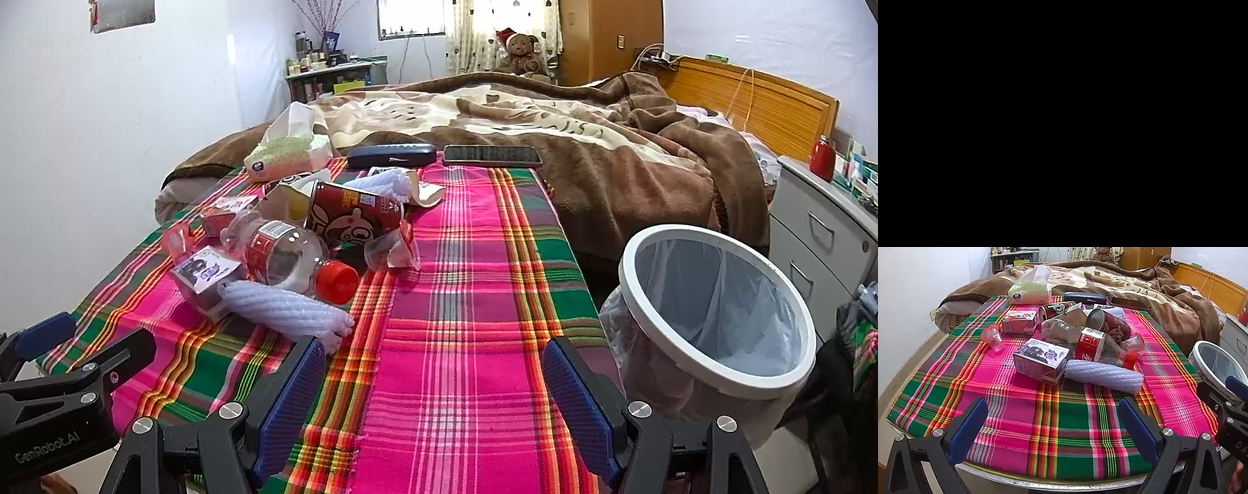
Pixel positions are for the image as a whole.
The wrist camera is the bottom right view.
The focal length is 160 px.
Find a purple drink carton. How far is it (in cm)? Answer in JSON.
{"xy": [1041, 359], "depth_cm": 21.8}
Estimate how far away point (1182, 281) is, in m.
1.256
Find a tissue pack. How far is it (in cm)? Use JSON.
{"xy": [1030, 289], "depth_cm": 47.5}
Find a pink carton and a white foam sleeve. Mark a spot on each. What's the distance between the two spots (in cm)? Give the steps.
Pink carton: pixel (1018, 322), depth ≈ 32.8 cm
White foam sleeve: pixel (1104, 376), depth ≈ 20.8 cm
Difference across the image ≈ 17.2 cm
Depth difference = 32.8 − 20.8 = 12.0 cm
Total distance = √(difference across the image² + depth difference²) = √(17.2² + 12.0²) = 21.0 cm
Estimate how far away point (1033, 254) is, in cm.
209.5
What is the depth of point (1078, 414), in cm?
18.5
